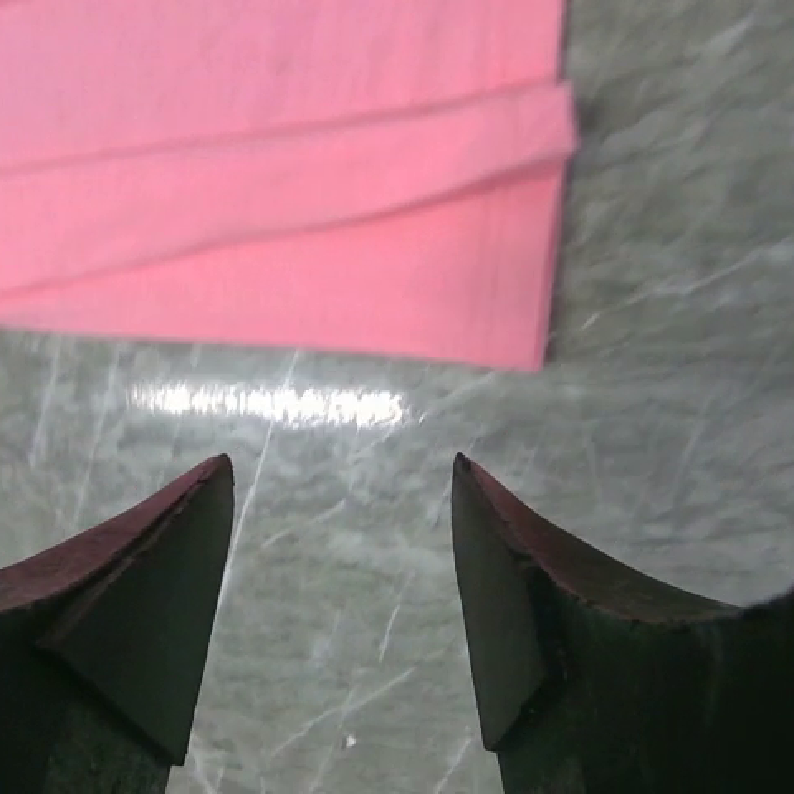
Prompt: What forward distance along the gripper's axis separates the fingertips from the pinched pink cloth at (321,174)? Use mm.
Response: 126 mm

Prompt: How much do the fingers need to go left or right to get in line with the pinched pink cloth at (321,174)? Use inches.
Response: 0.4 in left

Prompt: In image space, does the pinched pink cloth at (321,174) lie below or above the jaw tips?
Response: above

